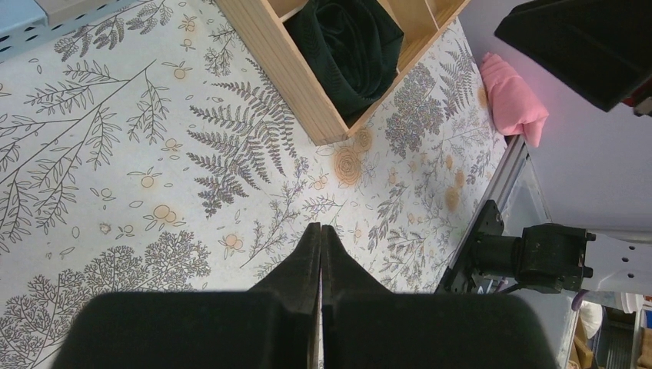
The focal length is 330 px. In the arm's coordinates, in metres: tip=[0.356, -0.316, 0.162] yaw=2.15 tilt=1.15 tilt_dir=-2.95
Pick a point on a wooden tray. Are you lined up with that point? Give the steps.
Wooden tray: pixel (257, 17)
Where the gripper would land, going straight down: (201, 230)
Error right in the image ≈ 0.019 m
Error up in the image ≈ 0.169 m
Image right, in the arm's axes = (cos(yaw), sin(yaw)) = (cos(2.15), sin(2.15)) = (-0.547, 0.837)
Image up, in the arm's axes = (-sin(yaw), cos(yaw)) = (-0.837, -0.547)
Move = error right × image right + error up × image up = 0.019 × (-0.547, 0.837) + 0.169 × (-0.837, -0.547) = (-0.152, -0.077) m
New position = tip + move = (0.356, -0.316) + (-0.152, -0.077) = (0.204, -0.393) m
Length of the move = √((-0.152)² + (-0.077)²) = 0.170 m
Lined up (within 0.02 m)? 0.170 ≥ 0.02, so no
